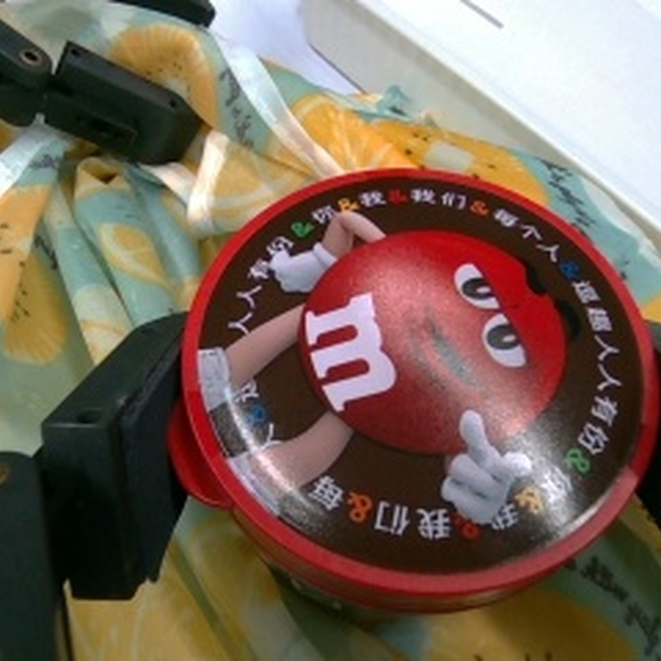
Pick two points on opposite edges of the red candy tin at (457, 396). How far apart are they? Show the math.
Real size ≈ 6.6 cm
Endpoints: (185, 358), (654, 425)
Size in pixels = √((654 − 185)² + (425 − 358)²) = 474 px
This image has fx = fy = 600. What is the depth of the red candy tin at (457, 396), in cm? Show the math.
Distance from the camera = focal length × real size ÷ size in pixels = 600 × 6.6 ÷ 474 = 8.4 cm
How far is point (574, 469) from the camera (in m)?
0.08
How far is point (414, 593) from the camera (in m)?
0.07
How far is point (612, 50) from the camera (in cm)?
22.9
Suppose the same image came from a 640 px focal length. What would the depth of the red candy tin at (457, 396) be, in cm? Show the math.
Distance from the camera = focal length × real size ÷ size in pixels = 640 × 6.6 ÷ 474 = 8.9 cm
